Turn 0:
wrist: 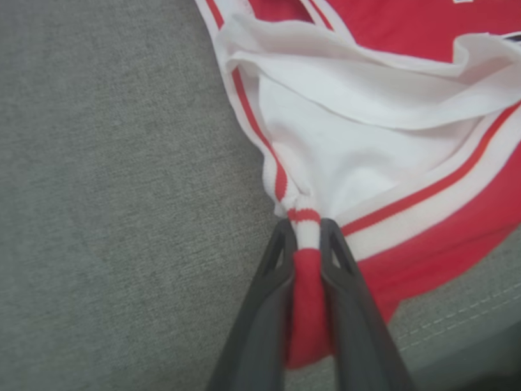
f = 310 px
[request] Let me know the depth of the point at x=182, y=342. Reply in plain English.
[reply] Maybe 4.9 inches.
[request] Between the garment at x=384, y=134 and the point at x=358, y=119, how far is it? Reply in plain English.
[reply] I'd say 0.5 inches.
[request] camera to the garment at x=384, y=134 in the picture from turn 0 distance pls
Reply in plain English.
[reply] Its depth is about 4.8 inches.
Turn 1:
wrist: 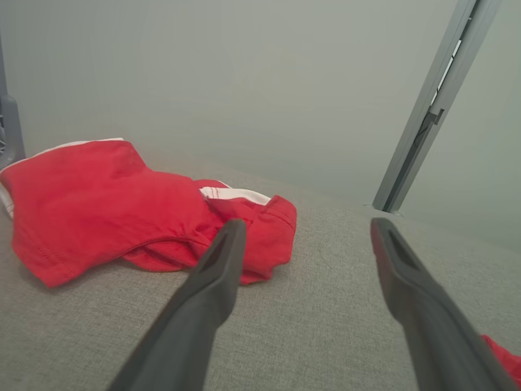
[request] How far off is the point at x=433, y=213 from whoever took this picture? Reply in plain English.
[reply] I'd say 28.6 inches.
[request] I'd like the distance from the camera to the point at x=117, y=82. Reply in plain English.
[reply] Its depth is about 31.3 inches.
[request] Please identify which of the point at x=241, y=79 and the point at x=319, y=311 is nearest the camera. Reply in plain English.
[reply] It looks like the point at x=319, y=311 is nearer.
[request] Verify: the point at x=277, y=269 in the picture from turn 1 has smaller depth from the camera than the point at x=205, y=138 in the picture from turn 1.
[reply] Yes
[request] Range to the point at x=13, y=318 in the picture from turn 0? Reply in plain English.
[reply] About 5.0 inches.
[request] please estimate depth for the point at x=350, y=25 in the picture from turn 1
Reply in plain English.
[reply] That's 23.6 inches.
